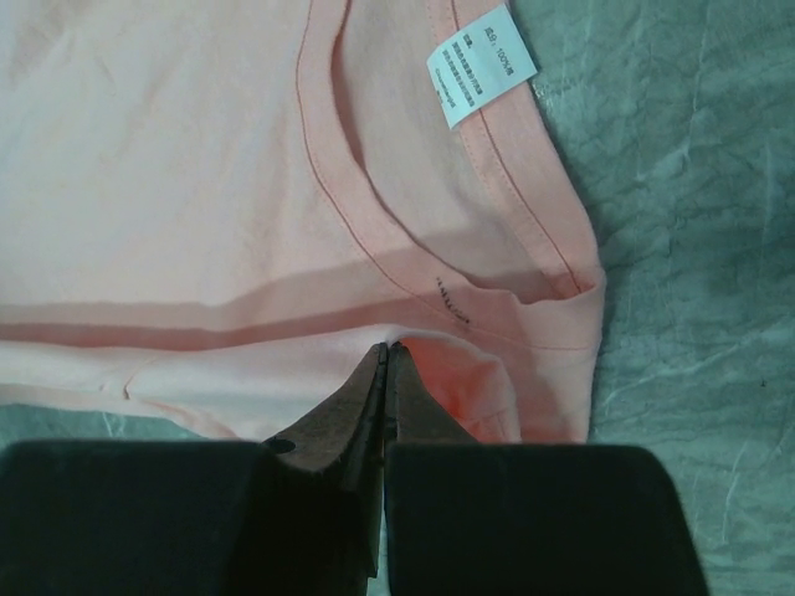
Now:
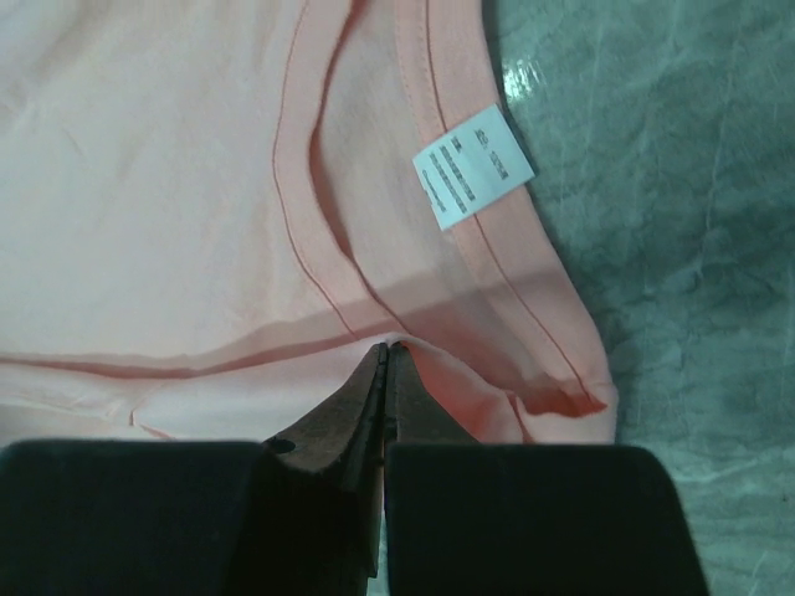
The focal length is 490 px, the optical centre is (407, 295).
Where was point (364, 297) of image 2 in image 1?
[374, 208]
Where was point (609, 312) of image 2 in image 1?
[603, 202]
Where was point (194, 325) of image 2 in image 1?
[206, 251]
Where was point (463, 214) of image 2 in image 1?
[471, 108]
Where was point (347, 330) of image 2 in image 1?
[358, 246]
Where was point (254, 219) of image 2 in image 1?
[273, 134]
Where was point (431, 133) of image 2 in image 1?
[445, 33]
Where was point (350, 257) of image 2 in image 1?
[362, 167]
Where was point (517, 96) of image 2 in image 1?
out of view
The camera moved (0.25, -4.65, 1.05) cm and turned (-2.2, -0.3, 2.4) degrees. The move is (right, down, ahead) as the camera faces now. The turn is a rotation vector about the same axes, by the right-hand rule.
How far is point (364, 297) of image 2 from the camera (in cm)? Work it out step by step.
Same point in image 1: (374, 208)
Lens distortion: small
With the camera's turn undone = (374, 208) rotated by (2.2, 0.3, -2.4) degrees = (372, 190)
Parallax in y = 190 - 297 = -107 px
Pixels from centre = 190 - 295 = -105 px
Depth = (focal length × move down - pixels from centre × move ahead) / parallax = (490 × (-4.65) - (-105) × 1.05) / (-107) = (-2278.5 - (-110.25)) / (-107) = -2168.25 / (-107) = 20.3 cm
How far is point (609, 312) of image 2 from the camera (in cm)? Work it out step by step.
Same point in image 1: (603, 202)
Lens distortion: small
With the camera's turn undone = (603, 202) rotated by (2.2, 0.3, -2.4) degrees = (603, 174)
Parallax in y = 174 - 312 = -138 px
Pixels from centre = 174 - 295 = -121 px
Depth = (focal length × move down - pixels from centre × move ahead) / parallax = (490 × (-4.65) - (-121) × 1.05) / (-138) = (-2278.5 - (-127.05)) / (-138) = -2151.45 / (-138) = 15.6 cm
